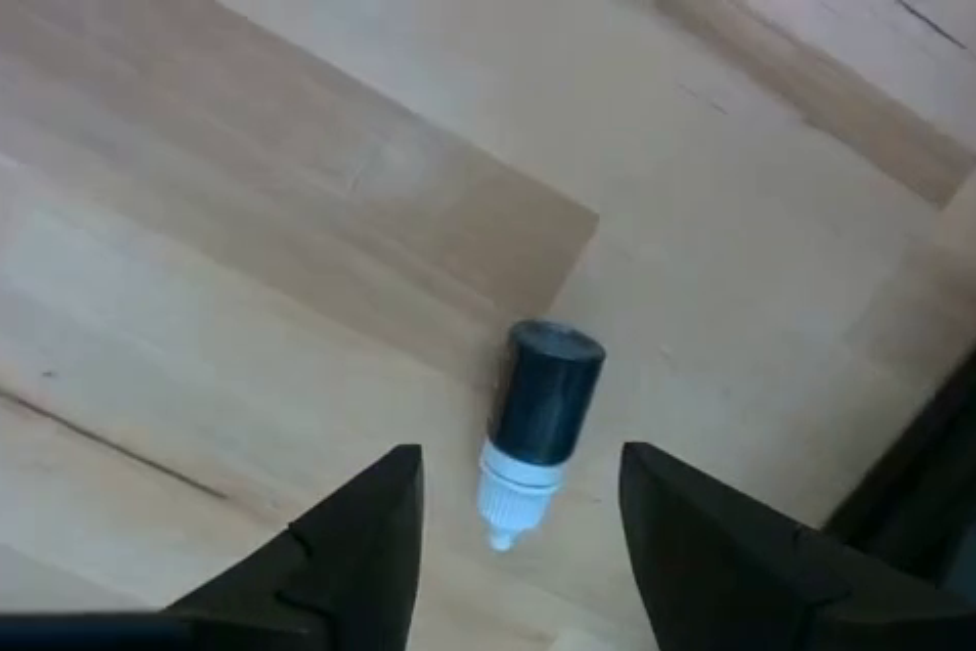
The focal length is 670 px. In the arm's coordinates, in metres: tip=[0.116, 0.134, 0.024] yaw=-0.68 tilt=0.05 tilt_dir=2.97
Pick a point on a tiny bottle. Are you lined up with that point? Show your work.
Tiny bottle: pixel (533, 428)
Going straight down, the gripper lands at: (534, 424)
Offset right in the picture ≈ 0.001 m
Offset up in the picture ≈ -0.001 m
Picture right, in the arm's axes = (cos(yaw), sin(yaw)) = (cos(-0.68), sin(-0.68)) = (0.778, -0.629)
Picture up, in the arm's axes = (-sin(yaw), cos(yaw)) = (0.629, 0.778)
Move = offset right × picture right + offset up × picture up = 0.001 × (0.778, -0.629) + (-0.001) × (0.629, 0.778) = (0.000, -0.001) m
New position = tip + move = (0.116, 0.134) + (0.000, -0.001) = (0.116, 0.133) m
Length of the move = √(0.000² + (-0.001)²) = 0.001 m
Lined up (within 0.02 m)? 0.001 < 0.02, so yes
